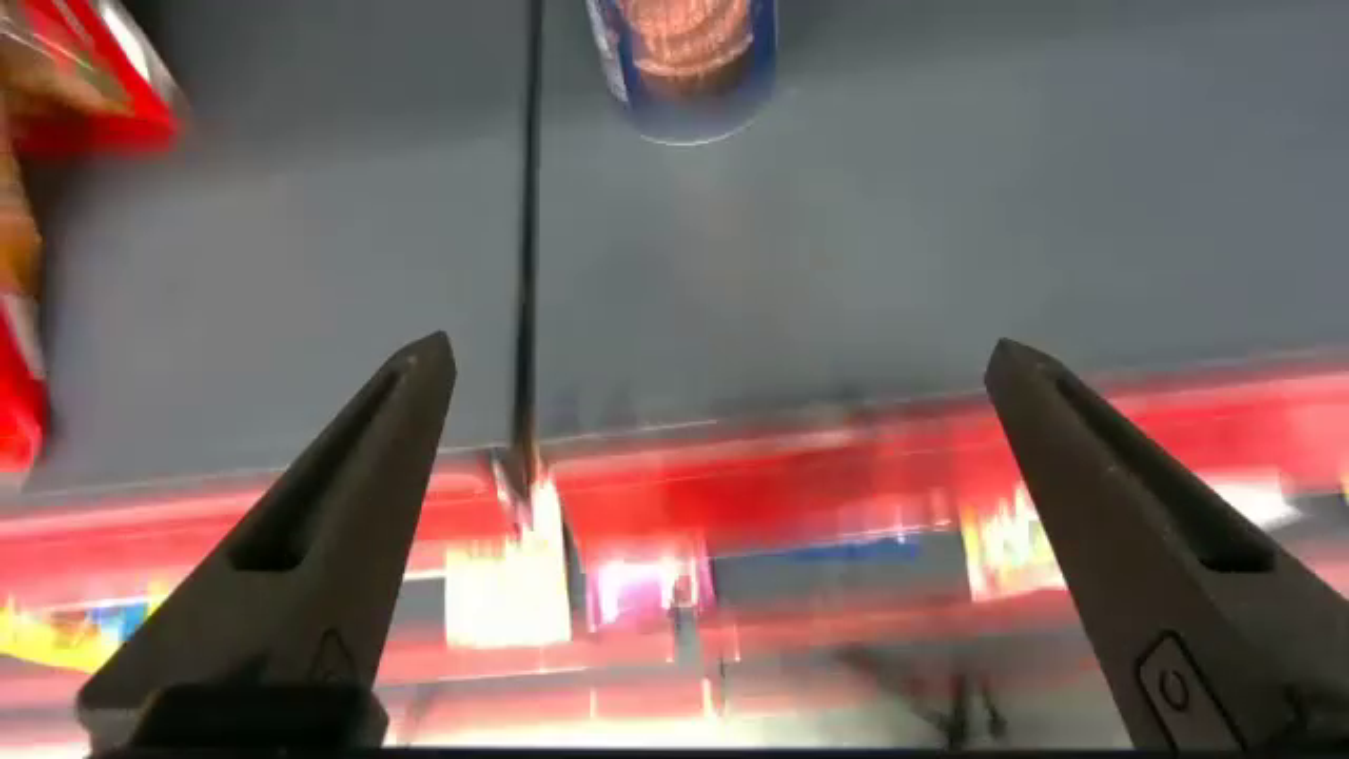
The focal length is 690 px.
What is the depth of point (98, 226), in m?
0.273
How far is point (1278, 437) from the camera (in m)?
0.185
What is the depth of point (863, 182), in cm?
22.1
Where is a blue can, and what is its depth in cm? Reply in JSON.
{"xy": [686, 51], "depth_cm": 21.1}
